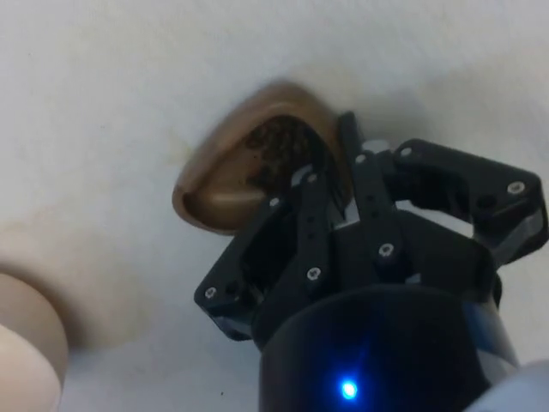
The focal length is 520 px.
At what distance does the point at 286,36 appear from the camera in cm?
23.8

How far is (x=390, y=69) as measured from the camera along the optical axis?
243 millimetres

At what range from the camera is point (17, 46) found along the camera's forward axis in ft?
0.818

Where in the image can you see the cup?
[225,184]

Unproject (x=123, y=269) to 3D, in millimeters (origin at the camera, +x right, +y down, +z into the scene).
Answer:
(-96, 34, 331)

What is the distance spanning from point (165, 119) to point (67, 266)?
129 mm

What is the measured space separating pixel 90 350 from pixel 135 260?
0.101 m

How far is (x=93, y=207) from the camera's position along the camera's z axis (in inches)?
11.93

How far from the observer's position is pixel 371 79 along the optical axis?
0.246m

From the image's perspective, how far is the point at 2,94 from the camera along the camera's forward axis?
265mm

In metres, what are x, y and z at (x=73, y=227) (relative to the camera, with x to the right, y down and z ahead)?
(-0.121, 0.007, 0.313)

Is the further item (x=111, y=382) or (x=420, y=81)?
(x=111, y=382)

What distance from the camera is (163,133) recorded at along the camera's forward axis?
271mm

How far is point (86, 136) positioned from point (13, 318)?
0.111 m

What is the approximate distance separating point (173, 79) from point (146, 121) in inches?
1.12

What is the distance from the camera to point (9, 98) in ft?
0.871

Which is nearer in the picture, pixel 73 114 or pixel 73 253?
pixel 73 114
